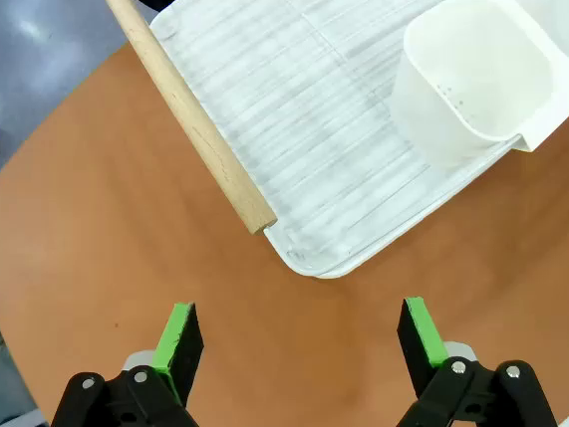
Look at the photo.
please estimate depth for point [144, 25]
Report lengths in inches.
roughly 7 in

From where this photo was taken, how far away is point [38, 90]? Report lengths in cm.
roughly 143 cm

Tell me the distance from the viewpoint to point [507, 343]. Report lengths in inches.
roughly 10 in

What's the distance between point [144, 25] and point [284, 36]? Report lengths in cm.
roughly 16 cm

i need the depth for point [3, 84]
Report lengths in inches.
roughly 59 in

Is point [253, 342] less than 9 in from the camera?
no

